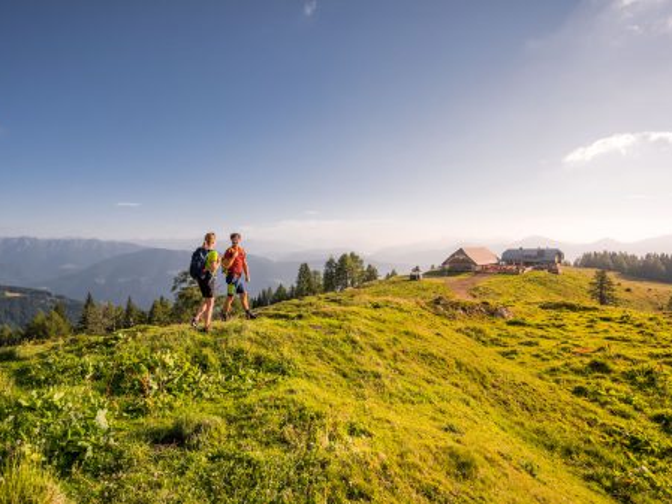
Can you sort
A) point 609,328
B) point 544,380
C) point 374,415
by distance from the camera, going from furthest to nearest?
point 609,328 > point 544,380 > point 374,415

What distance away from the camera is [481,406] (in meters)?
14.8

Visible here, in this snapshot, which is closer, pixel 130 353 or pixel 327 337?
pixel 130 353

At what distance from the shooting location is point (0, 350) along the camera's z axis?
44.4ft

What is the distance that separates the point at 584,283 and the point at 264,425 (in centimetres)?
9106

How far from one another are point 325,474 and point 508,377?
14893 millimetres

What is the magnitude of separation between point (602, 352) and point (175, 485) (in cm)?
3090

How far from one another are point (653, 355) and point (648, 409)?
12620 millimetres

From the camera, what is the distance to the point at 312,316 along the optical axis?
18699mm

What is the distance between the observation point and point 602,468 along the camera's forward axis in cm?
1296

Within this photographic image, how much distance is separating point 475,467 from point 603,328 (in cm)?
3658

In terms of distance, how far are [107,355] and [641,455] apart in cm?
1916

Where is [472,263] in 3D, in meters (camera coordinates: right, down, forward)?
(29.62, 2.99, 84.25)

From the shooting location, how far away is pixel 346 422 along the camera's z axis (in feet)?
27.1

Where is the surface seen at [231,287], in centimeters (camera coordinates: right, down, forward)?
(-464, 162, 1495)

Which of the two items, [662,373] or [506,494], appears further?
[662,373]

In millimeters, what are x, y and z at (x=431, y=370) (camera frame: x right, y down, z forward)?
(4053, 5265, 16289)

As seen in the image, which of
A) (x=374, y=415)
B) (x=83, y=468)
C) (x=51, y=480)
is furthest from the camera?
(x=374, y=415)

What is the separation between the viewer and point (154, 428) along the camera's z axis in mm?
6974

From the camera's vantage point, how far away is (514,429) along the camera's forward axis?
46.2 ft

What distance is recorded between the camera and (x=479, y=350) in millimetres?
23467

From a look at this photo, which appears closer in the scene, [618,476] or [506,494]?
[506,494]

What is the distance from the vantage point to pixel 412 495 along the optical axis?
6560 millimetres
